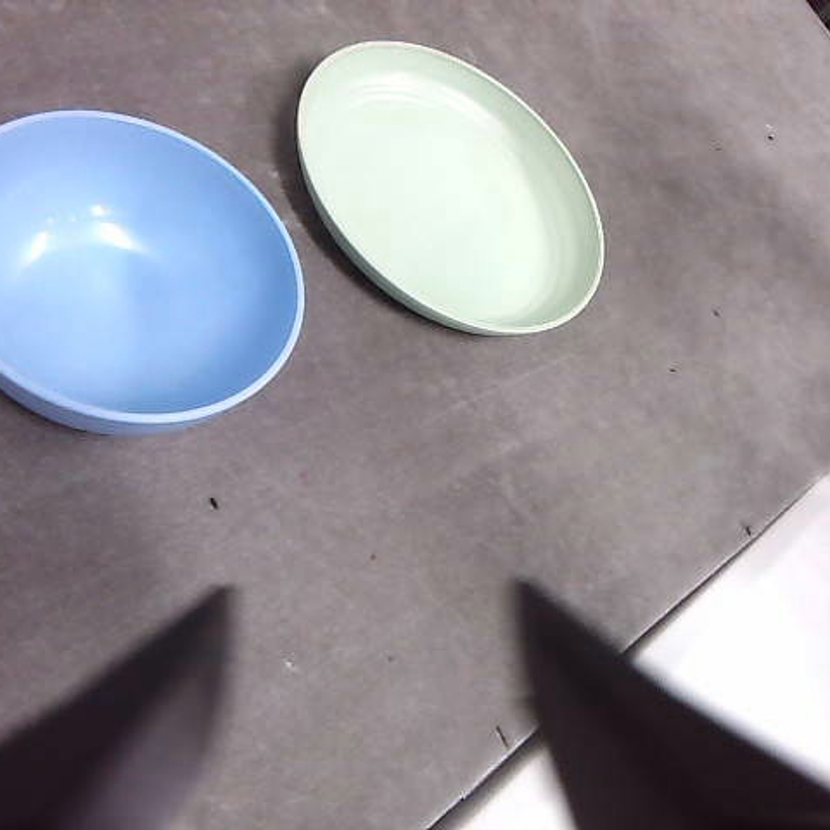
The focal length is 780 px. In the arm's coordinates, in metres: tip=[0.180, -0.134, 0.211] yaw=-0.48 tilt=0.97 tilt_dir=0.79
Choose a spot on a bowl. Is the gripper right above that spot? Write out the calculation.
Bowl: pixel (113, 268)
Spot straight below the gripper: (162, 772)
Error right in the image ≈ -0.052 m
Error up in the image ≈ 0.194 m
Image right, in the arm's axes = (cos(yaw), sin(yaw)) = (cos(-0.48), sin(-0.48)) = (0.887, -0.462)
Image up, in the arm's axes = (-sin(yaw), cos(yaw)) = (0.462, 0.887)
Move = error right * image right + error up * image up = -0.052 * (0.887, -0.462) + 0.194 * (0.462, 0.887) = (0.044, 0.196) m
New position = tip + move = (0.180, -0.134) + (0.044, 0.196) = (0.224, 0.062) m
Length of the move = sqrt(0.044^2 + 0.196^2) = 0.201 m
Lined up (within 0.02 m)? 0.201 >= 0.02, so no
